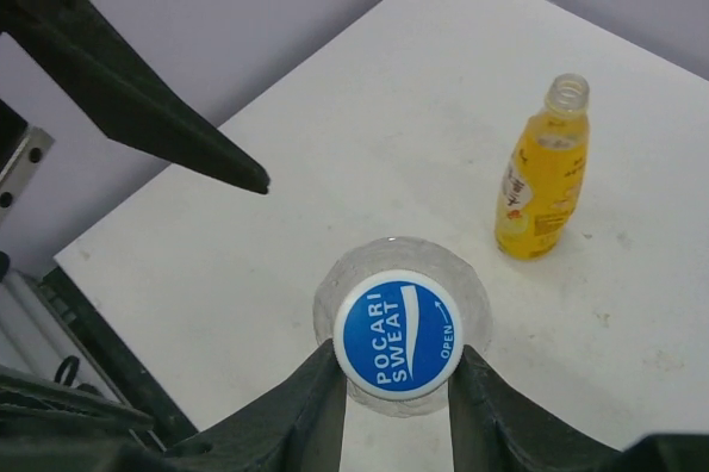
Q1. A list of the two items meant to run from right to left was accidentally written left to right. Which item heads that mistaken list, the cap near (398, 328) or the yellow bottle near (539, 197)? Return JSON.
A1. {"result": "the cap"}

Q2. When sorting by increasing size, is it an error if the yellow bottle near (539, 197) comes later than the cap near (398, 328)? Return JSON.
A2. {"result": "no"}

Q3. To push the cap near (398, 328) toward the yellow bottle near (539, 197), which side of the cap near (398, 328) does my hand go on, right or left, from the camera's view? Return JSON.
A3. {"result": "left"}

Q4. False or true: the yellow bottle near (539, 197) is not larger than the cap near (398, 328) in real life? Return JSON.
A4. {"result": "false"}

